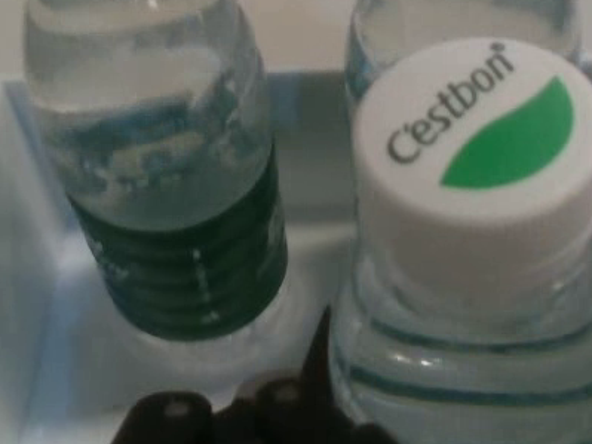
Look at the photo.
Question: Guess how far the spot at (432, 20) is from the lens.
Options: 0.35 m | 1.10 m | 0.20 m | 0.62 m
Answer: 0.20 m

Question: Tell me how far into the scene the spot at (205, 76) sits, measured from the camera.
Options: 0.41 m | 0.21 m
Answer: 0.21 m

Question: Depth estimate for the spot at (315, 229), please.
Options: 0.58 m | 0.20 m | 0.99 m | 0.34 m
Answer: 0.34 m

